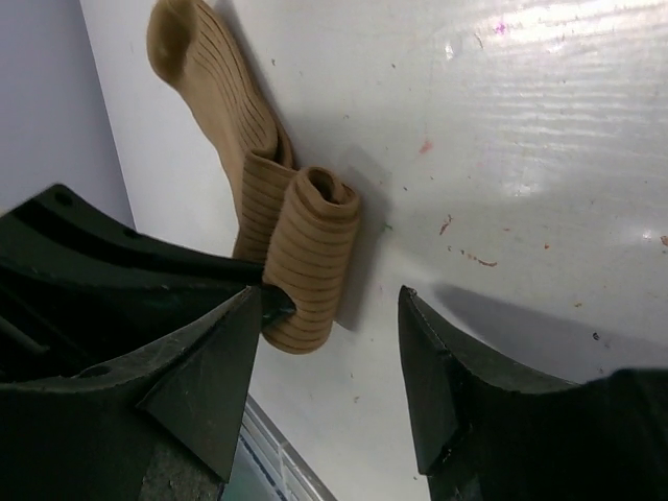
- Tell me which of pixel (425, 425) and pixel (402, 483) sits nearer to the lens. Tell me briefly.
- Measured from the camera, the closer of pixel (425, 425) and pixel (402, 483) is pixel (425, 425).
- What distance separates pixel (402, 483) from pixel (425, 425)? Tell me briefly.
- The distance separating pixel (402, 483) and pixel (425, 425) is roughly 136 millimeters.
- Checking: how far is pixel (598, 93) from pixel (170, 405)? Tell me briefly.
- Pixel (598, 93) and pixel (170, 405) are 113 millimeters apart.
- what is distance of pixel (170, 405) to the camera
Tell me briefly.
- The camera sees pixel (170, 405) at a depth of 75 millimeters.
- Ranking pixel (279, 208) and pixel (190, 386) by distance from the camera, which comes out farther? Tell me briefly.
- Comparing how far pixel (279, 208) and pixel (190, 386) are from the camera, the farther is pixel (279, 208).
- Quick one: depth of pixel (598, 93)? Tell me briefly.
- In this image, the depth of pixel (598, 93) is roughly 94 millimeters.
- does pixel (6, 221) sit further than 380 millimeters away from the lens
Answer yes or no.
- no
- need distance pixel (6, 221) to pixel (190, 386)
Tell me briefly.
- Between pixel (6, 221) and pixel (190, 386), the distance is 130 millimeters.
